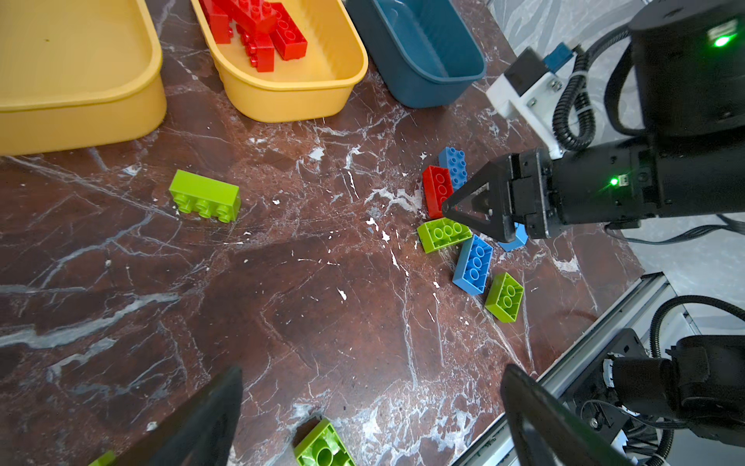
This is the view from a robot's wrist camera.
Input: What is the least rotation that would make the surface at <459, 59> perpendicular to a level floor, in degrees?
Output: 5
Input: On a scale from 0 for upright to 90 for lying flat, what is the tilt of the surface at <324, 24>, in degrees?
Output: 8
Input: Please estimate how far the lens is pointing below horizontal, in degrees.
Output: 59
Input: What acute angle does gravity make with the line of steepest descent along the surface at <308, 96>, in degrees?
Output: 10
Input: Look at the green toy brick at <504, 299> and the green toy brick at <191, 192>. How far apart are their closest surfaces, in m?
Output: 0.289
